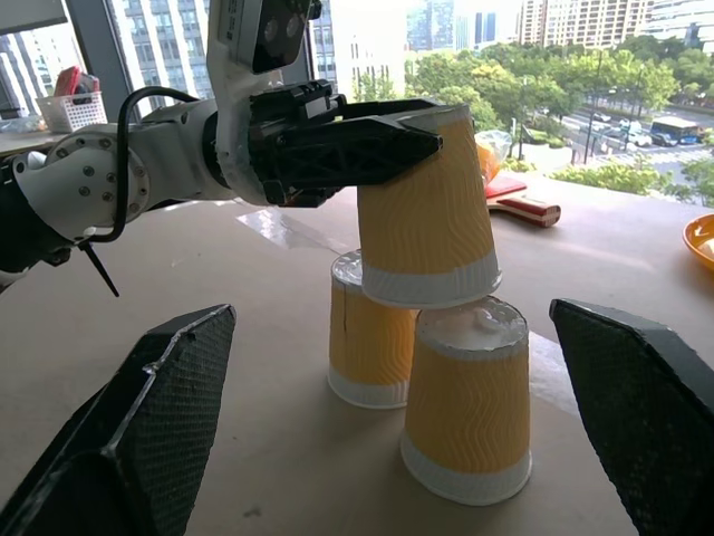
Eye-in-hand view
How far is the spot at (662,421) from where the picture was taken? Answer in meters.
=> The distance between the lens and the spot at (662,421) is 0.065 m.
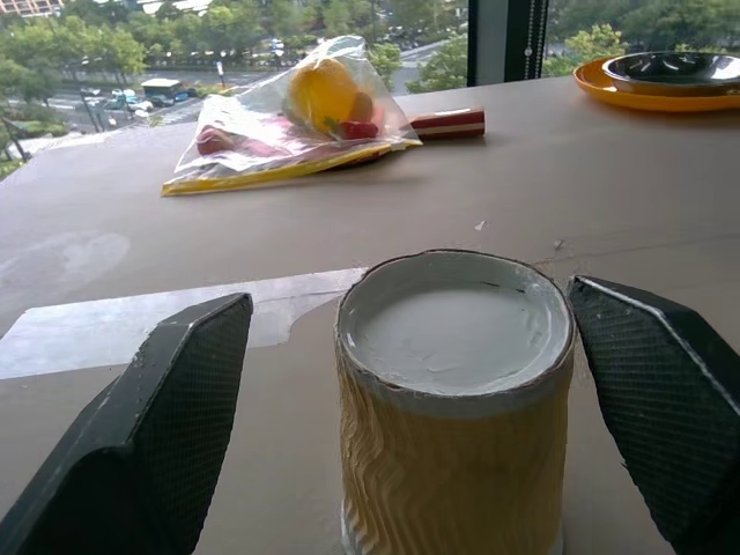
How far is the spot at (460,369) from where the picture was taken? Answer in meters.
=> The distance between the lens and the spot at (460,369) is 0.090 m.
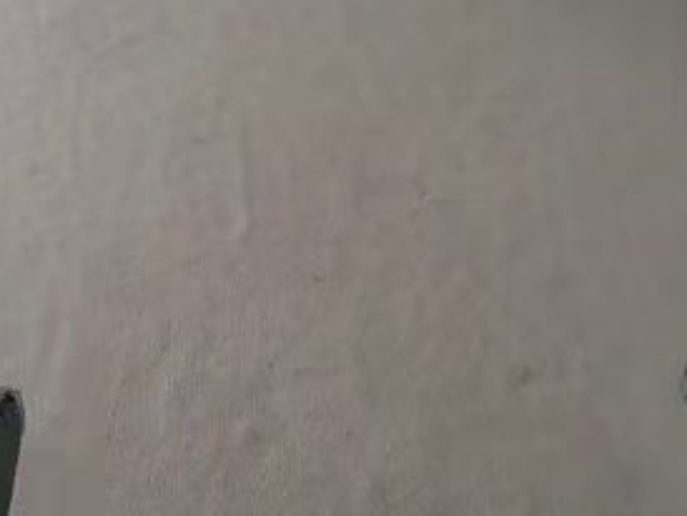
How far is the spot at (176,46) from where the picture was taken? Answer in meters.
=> The distance between the lens and the spot at (176,46) is 0.164 m.
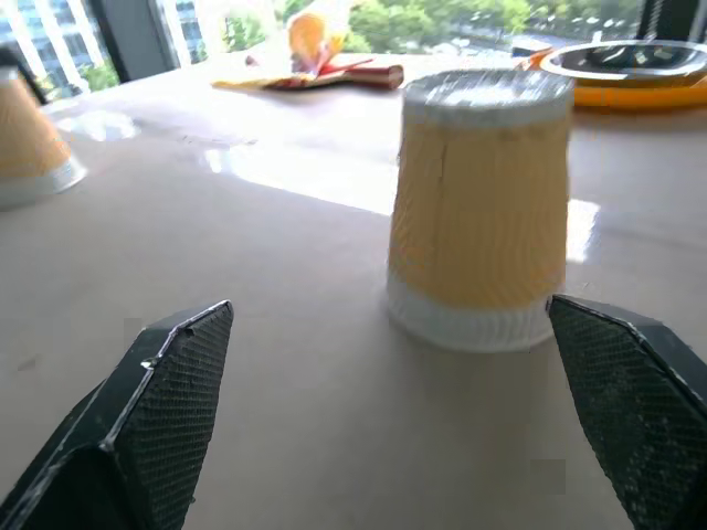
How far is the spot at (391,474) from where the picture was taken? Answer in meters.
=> The distance between the lens and the spot at (391,474) is 0.126 m.
